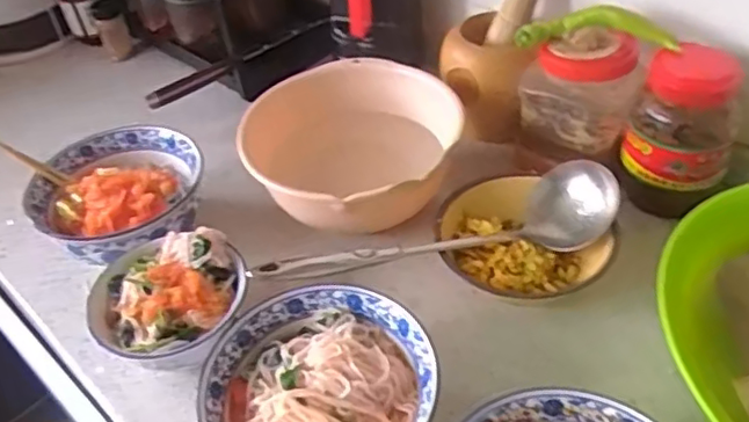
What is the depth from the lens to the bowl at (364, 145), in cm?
71.3
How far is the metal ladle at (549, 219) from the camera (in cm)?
59.7
